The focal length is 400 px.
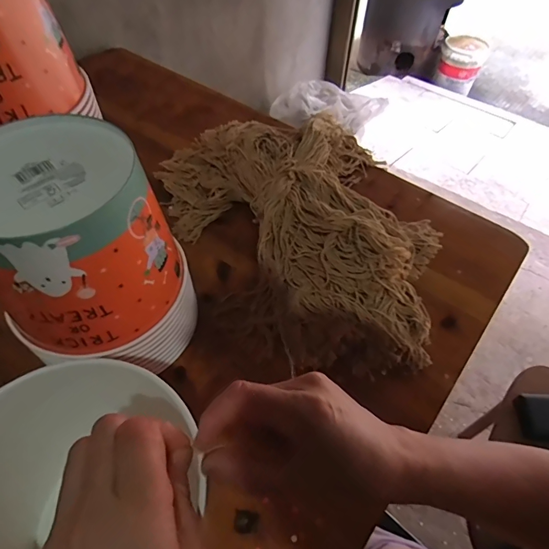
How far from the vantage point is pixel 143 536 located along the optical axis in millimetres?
166

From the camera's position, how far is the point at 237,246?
0.514m

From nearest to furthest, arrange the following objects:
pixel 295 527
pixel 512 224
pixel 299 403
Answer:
1. pixel 299 403
2. pixel 295 527
3. pixel 512 224

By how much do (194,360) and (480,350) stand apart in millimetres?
1043

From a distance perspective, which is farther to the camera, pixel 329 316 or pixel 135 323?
pixel 329 316

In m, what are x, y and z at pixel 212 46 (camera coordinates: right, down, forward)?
(-0.159, -0.584, 1.022)

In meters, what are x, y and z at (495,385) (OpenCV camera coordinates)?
(0.622, 0.313, 1.122)

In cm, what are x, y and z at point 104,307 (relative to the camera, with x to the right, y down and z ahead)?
(-13.1, 2.6, 30.7)

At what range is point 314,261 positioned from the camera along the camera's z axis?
1.435 ft

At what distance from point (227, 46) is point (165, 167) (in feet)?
2.190

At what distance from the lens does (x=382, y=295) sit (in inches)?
16.24

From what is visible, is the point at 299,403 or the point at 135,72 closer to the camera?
the point at 299,403

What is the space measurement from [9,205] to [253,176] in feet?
0.966

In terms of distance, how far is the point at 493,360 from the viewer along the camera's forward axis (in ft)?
3.838

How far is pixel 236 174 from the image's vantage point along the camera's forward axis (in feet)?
1.733

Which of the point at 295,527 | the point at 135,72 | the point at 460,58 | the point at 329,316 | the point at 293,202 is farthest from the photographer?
the point at 460,58

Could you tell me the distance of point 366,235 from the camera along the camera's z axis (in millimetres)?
419

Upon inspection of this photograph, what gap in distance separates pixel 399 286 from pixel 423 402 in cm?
11.8

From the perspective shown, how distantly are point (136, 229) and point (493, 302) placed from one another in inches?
16.01

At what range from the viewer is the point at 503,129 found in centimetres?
226.8

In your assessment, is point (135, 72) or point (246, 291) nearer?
point (246, 291)

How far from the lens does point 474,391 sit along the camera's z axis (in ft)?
3.661

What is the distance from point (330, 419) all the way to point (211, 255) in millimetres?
314
